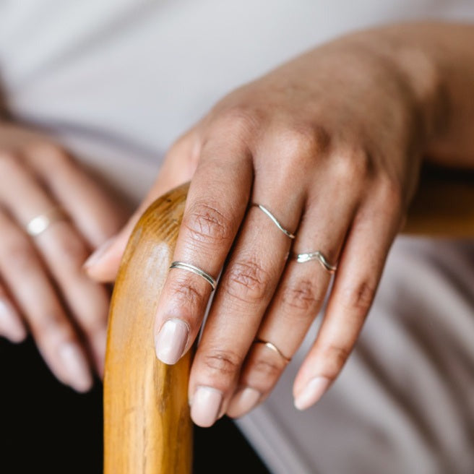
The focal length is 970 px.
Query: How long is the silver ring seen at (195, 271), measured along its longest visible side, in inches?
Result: 0.7 in
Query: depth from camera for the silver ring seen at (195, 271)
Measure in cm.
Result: 34.2 cm
